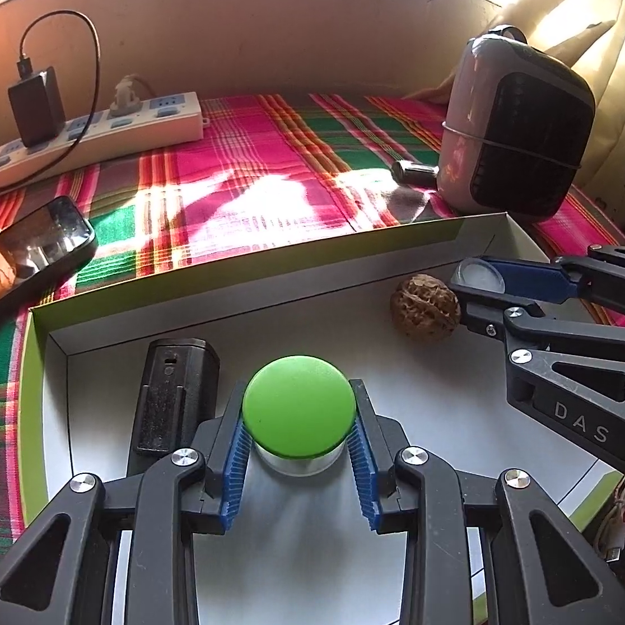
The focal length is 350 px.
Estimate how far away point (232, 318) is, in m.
0.150
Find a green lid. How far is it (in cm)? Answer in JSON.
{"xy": [299, 405], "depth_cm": 9.7}
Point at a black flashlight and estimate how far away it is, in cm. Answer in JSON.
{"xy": [177, 393], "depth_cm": 10.6}
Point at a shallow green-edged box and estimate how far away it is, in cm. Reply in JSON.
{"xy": [242, 264], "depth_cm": 13.0}
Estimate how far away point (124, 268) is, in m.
0.166
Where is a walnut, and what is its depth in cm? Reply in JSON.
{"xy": [425, 306], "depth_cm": 13.8}
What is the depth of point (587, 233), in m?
0.247
